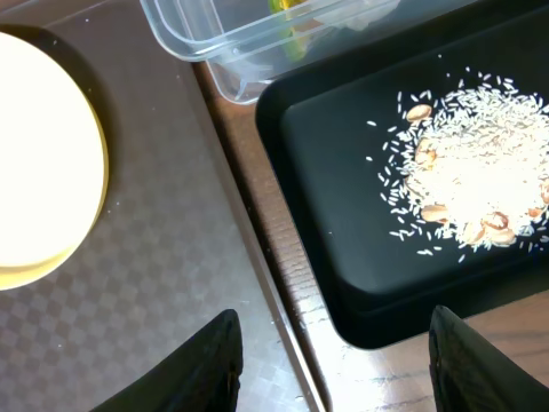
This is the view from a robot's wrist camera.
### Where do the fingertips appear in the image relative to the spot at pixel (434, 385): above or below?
above

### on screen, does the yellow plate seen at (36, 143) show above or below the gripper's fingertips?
above

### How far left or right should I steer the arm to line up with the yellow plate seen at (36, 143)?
222 millimetres to the left

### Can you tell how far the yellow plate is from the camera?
278 millimetres

